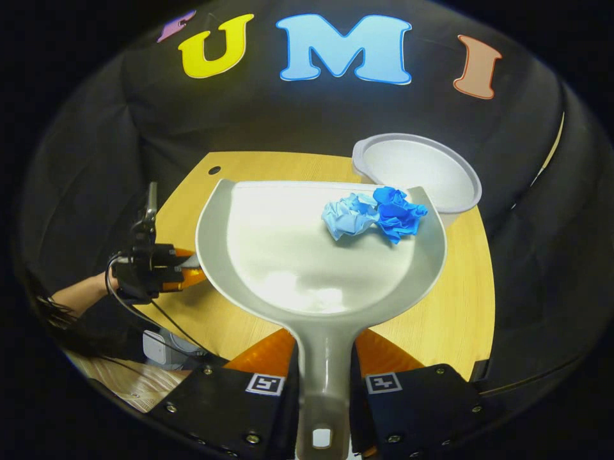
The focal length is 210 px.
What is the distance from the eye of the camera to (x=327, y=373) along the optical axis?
8.2 cm

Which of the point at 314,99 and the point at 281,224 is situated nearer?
the point at 281,224

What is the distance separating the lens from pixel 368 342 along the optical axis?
0.342ft

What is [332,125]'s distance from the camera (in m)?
0.576

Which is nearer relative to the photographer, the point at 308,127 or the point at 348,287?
the point at 348,287

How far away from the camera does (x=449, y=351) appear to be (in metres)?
0.306

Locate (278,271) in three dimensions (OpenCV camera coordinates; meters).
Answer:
(-0.024, 0.039, 0.163)

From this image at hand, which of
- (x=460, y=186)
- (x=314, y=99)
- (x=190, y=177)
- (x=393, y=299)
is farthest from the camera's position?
(x=190, y=177)

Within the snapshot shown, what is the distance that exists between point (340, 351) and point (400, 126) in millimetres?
667

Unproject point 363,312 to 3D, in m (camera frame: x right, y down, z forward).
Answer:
(0.040, 0.069, 0.134)

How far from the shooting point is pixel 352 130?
1.890ft

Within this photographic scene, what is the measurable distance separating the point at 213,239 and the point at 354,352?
0.141 m

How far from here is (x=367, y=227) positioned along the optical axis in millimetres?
167

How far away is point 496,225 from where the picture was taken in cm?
58.0

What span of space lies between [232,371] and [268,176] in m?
0.662

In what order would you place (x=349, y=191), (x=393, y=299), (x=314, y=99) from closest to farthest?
(x=393, y=299) < (x=349, y=191) < (x=314, y=99)

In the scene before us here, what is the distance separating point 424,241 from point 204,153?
37.29 inches

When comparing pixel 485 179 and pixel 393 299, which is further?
pixel 485 179

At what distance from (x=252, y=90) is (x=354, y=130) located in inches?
14.26

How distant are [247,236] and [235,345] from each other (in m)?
0.356

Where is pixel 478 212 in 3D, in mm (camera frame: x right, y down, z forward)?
(598, -77, 531)

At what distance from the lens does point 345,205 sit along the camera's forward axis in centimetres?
17.3

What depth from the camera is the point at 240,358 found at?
88mm
